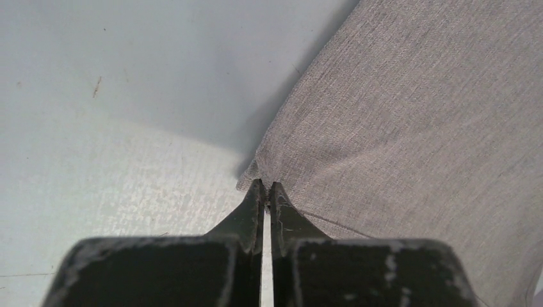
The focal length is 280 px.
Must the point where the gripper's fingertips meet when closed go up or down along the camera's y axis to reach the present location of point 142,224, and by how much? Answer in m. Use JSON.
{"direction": "down", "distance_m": 0.021}

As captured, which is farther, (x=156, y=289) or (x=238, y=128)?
(x=238, y=128)

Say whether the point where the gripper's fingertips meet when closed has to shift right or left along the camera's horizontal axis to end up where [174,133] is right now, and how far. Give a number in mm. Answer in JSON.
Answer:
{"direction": "left", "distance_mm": 46}

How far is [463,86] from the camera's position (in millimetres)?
179

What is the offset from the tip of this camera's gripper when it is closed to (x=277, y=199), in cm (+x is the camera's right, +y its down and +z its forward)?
(0.3, 0.0, -3.9)

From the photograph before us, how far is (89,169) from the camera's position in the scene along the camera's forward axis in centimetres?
12.7

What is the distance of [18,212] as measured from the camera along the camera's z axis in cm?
12.5

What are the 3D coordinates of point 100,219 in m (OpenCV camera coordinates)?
(-0.089, 0.033, 0.141)

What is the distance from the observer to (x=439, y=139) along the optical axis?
0.19 meters

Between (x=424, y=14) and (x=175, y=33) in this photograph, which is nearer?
(x=175, y=33)

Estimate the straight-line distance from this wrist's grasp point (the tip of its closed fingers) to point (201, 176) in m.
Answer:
0.04

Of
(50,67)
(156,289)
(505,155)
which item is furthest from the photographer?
(505,155)

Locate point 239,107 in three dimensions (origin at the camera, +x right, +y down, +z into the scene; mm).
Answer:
(-17, -24, 138)

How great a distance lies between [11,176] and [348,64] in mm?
165

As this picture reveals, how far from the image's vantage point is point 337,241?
34mm

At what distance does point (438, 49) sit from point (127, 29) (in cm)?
16.5

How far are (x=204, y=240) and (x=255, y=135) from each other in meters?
0.12

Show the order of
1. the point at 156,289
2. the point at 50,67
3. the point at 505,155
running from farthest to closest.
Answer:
the point at 505,155 → the point at 50,67 → the point at 156,289

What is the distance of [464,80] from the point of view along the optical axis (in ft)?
0.58

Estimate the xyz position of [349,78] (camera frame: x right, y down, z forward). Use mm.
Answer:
(42, -42, 150)

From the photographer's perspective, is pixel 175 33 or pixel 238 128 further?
pixel 238 128

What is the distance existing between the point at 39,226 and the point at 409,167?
0.22 meters

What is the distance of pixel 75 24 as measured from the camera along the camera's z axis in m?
0.10

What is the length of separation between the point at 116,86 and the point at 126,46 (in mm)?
17

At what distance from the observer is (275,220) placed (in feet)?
0.30

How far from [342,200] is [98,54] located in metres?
0.16

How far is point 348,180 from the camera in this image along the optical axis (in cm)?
18.1
